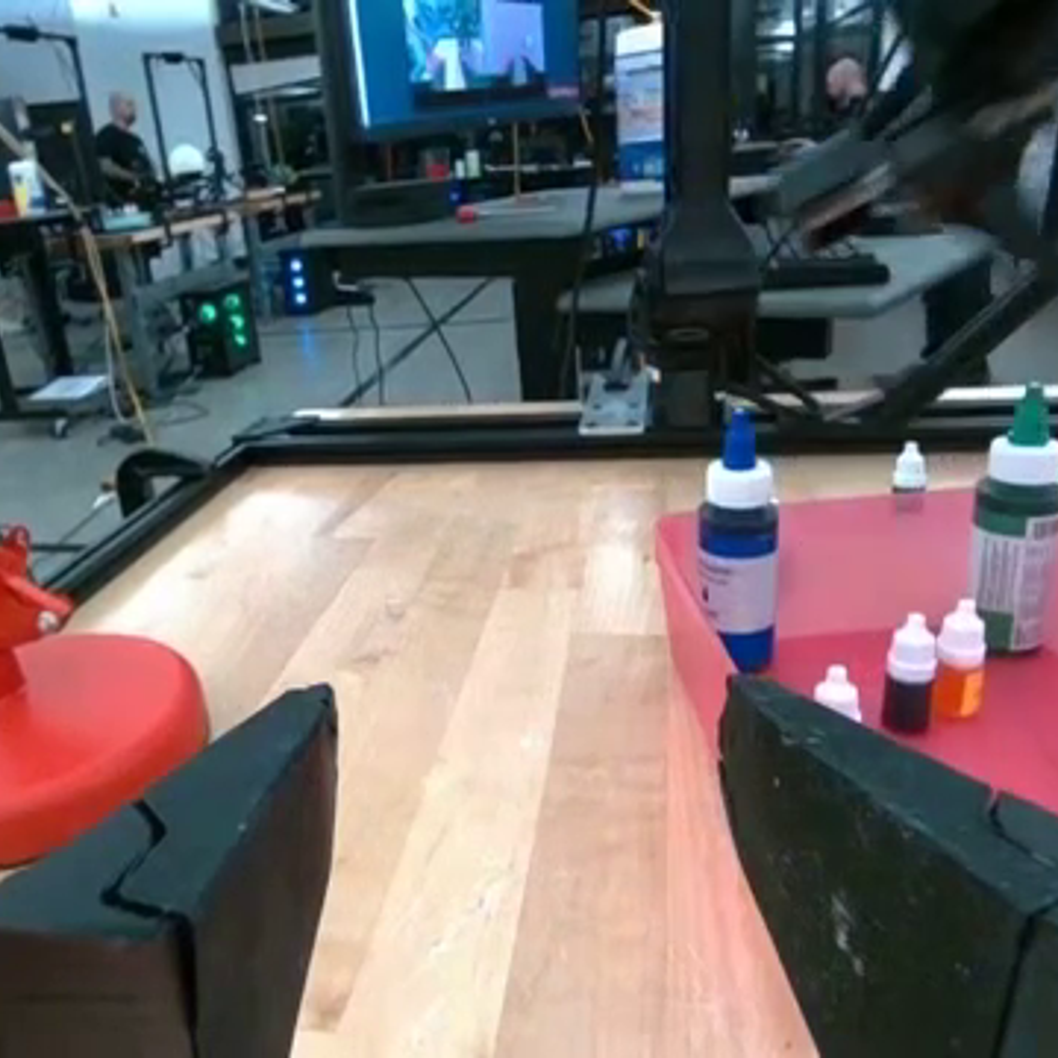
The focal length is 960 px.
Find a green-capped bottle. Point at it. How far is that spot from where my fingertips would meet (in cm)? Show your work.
Where the fingertips would meet: pixel (522, 705), depth ≈ 11.0 cm
Green-capped bottle: pixel (1015, 548), depth ≈ 39.5 cm
Ahead = object depth - fingertip depth = 39.5 - 11.0 = 28.5 cm
Right of the fingertips ≈ 23.3 cm
Down from the fingertips ≈ -1.5 cm
Total distance = sqrt(ahead^2 + right^2 + down^2) = sqrt(28.5^2 + 23.3^2 + (-1.5)^2) = 36.8 cm
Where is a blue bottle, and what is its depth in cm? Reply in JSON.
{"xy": [739, 559], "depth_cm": 41.1}
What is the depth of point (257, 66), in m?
3.886
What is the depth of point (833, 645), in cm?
45.0
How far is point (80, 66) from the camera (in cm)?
349.1
